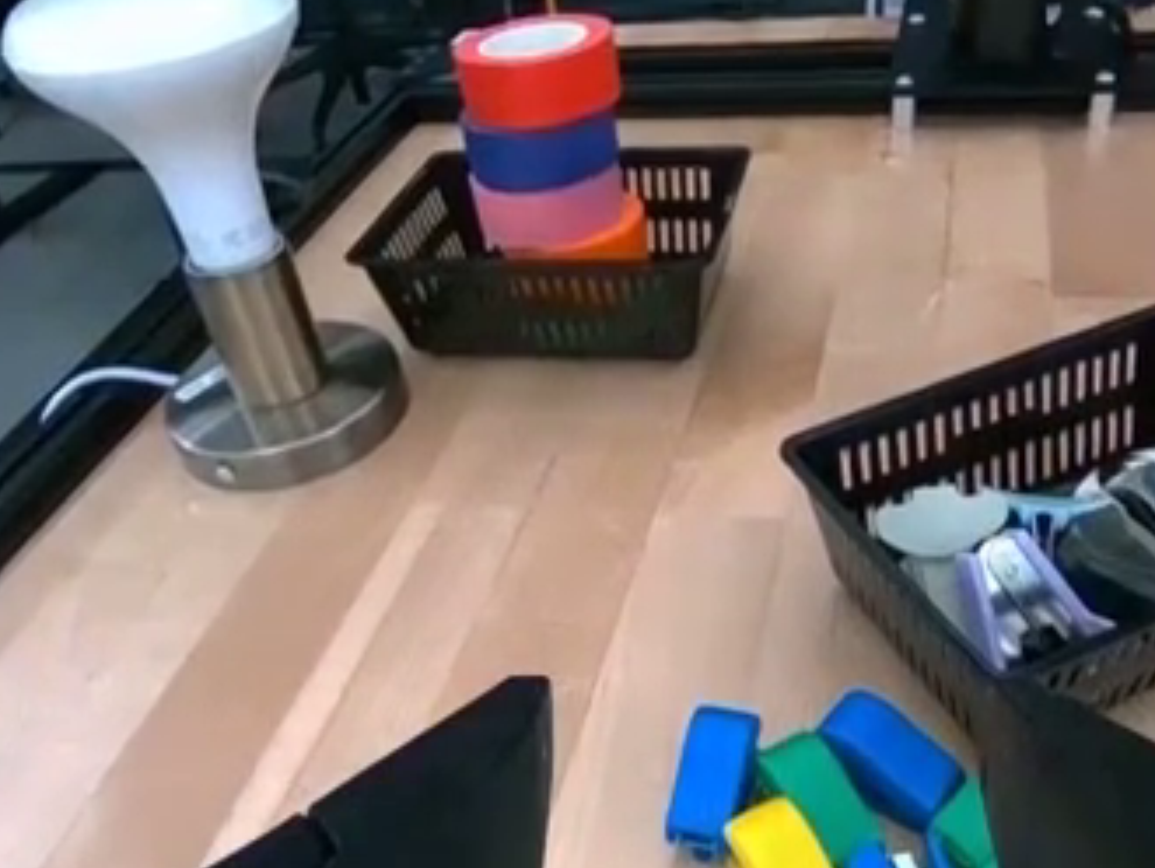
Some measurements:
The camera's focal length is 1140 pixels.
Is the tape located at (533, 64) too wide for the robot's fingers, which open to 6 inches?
No.
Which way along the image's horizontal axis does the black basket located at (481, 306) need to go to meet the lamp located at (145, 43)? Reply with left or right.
Left.
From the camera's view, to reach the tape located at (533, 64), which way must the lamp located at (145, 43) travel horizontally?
Right.
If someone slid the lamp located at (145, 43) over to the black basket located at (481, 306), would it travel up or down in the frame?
Down.
